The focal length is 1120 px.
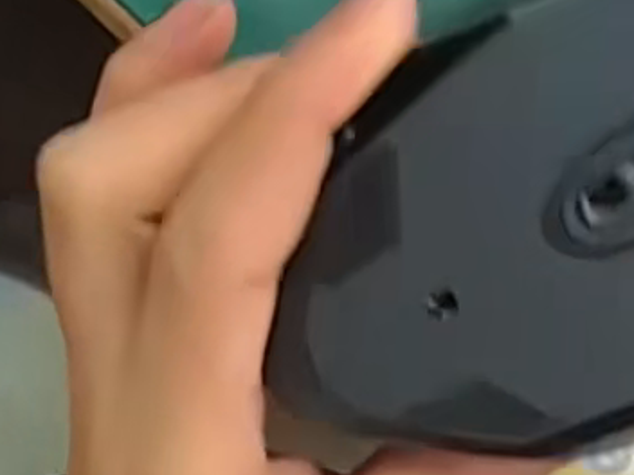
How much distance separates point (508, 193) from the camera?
164 mm

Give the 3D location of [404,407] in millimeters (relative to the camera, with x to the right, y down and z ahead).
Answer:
(12, 24, 167)

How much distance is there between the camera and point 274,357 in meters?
0.168

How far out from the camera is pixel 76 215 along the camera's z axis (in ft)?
0.546

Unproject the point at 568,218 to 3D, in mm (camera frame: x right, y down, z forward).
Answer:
(35, -3, 166)

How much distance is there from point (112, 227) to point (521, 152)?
0.060 meters

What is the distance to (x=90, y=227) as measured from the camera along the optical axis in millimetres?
167

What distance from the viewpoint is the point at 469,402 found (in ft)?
0.553

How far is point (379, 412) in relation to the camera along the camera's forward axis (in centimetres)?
16.8

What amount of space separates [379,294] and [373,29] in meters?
0.038

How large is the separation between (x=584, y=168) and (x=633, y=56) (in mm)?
17

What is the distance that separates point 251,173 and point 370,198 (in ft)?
0.057

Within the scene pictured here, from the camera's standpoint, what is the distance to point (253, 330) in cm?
16.4

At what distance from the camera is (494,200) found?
6.47 inches

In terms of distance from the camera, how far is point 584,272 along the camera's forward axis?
0.554 feet

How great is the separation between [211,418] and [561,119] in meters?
0.066

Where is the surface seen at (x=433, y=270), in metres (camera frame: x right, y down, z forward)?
(0.016, 0.005, 0.164)

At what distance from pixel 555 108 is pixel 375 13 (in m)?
0.029
